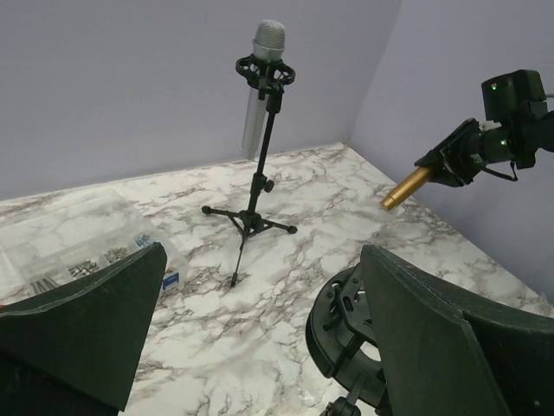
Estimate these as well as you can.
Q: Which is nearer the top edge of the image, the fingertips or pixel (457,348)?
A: The fingertips.
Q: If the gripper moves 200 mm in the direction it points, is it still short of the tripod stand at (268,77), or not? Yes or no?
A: Yes.
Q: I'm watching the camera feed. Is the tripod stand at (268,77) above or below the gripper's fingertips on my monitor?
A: Above.
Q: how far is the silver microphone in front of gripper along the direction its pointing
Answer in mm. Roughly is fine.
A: 421
